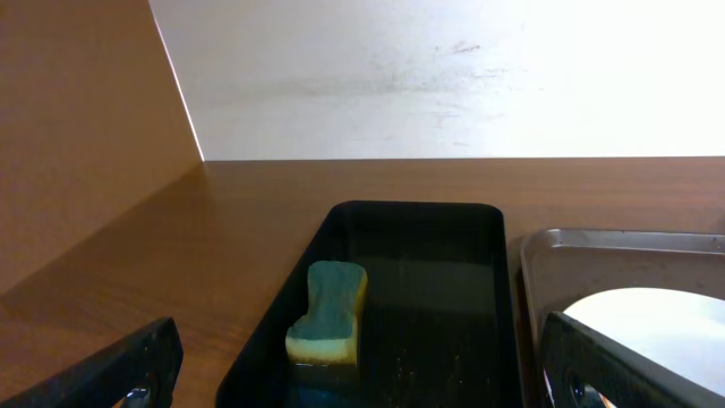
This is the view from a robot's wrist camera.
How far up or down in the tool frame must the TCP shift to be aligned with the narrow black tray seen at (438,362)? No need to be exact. down: 159 mm
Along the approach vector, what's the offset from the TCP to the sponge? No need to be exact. 131 mm
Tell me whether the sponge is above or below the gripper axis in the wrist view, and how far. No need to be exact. down: 140 mm
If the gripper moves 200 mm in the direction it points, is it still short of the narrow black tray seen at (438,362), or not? no
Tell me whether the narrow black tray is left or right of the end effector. right
